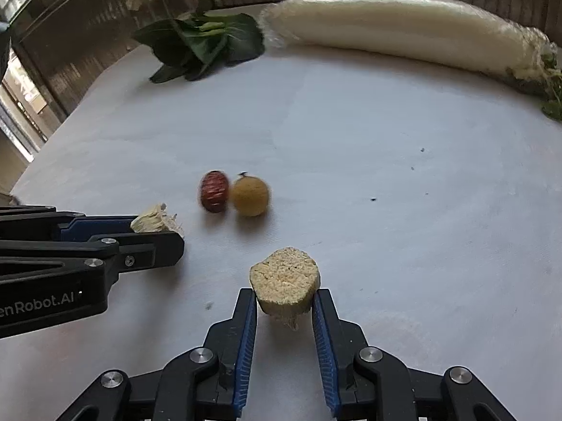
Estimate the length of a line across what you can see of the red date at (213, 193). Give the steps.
Real size ≈ 2.7 cm
Endpoints: (213, 212), (215, 170)
Size in the image = √((215 − 213)² + (212 − 170)²) = 42 px
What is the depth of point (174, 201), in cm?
19.9
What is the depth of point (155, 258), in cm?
14.1
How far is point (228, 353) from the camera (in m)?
0.08
